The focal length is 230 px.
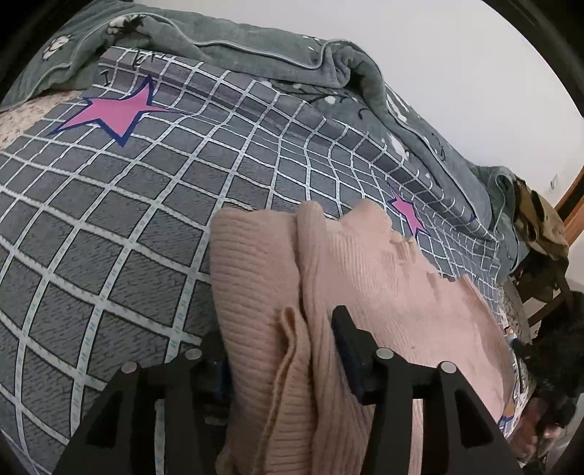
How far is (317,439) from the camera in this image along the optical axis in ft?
0.222

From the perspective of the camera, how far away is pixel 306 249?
12.4cm

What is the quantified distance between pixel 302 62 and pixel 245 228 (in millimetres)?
363

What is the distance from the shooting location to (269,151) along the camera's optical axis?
0.842 ft

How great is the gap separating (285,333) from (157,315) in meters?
0.064

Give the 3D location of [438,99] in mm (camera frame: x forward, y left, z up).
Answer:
(526, -539, 558)

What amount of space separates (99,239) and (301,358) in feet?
0.418

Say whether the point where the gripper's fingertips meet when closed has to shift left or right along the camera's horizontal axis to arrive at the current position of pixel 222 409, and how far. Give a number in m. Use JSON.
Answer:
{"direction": "left", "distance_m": 0.030}

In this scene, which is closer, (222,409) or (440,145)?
(222,409)

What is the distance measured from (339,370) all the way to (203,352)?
0.057 meters

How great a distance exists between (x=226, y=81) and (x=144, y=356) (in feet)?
1.074

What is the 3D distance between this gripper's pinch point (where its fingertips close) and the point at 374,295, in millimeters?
70

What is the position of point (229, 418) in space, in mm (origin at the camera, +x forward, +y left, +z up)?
(77, 26, -72)

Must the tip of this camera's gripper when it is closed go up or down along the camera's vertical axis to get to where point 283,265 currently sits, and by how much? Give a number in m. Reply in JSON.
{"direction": "up", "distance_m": 0.029}

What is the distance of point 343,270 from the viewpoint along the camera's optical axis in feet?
0.503

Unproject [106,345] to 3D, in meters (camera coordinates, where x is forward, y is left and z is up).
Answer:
(0.072, 0.084, -0.042)

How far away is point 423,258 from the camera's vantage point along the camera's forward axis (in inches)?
9.88

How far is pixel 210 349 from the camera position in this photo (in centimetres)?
8.2

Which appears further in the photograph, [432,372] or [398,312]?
[398,312]

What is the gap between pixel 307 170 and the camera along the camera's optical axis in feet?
0.885

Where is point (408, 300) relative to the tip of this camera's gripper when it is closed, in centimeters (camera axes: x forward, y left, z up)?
(5.0, -10.9, -0.7)

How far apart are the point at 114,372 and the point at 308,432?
3.46 inches

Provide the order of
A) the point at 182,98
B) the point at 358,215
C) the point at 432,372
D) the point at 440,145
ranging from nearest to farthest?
the point at 432,372, the point at 358,215, the point at 182,98, the point at 440,145

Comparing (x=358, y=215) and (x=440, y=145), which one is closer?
(x=358, y=215)

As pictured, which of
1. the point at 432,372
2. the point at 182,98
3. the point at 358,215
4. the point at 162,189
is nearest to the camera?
the point at 432,372

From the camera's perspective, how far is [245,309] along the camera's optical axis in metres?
0.093

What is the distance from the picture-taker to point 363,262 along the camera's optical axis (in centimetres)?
16.9
